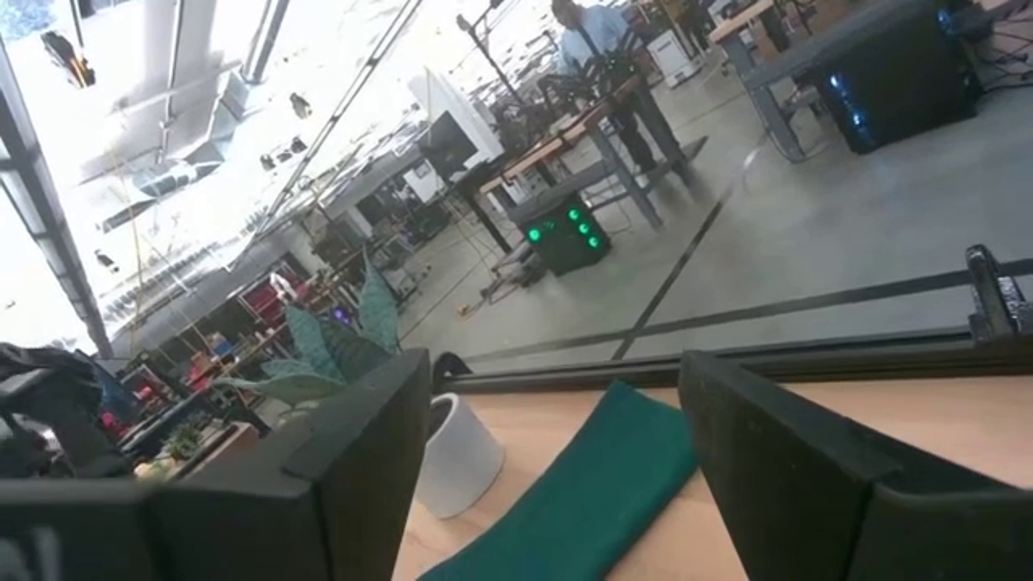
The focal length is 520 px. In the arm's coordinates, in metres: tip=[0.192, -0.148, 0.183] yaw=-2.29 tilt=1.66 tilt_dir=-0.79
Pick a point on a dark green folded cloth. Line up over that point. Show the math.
Dark green folded cloth: at (581, 491)
Where the gripper would land: below the image
Offset right in the image ≈ -0.084 m
Offset up in the image ≈ 0.225 m
Image right, in the arm's axes = (cos(yaw), sin(yaw)) = (cos(-2.29), sin(-2.29)) = (-0.659, -0.752)
Image up, in the arm's axes = (-sin(yaw), cos(yaw)) = (0.752, -0.659)
Move = offset right · image right + offset up · image up = -0.084 · (-0.659, -0.752) + 0.225 · (0.752, -0.659) = (0.225, -0.085) m
Goal = tip + move = (0.192, -0.148) + (0.225, -0.085) = (0.417, -0.233) m
Distance to move = √(0.225² + (-0.085)²) = 0.241 m
Lined up before the move (within 0.02 m)? 0.241 ≥ 0.02, so no
